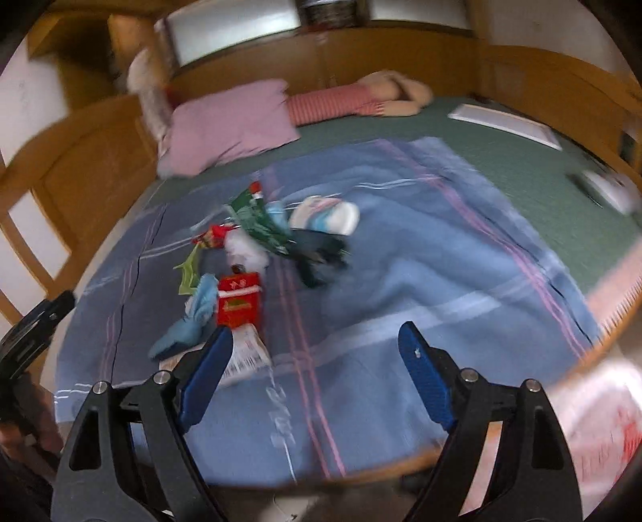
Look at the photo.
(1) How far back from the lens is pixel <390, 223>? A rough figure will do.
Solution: 0.37 meters.
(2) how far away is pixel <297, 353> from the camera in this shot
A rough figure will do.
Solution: 0.26 meters.
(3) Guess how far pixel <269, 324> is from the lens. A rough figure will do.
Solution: 0.29 meters.
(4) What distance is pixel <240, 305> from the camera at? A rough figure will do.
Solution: 0.29 meters.
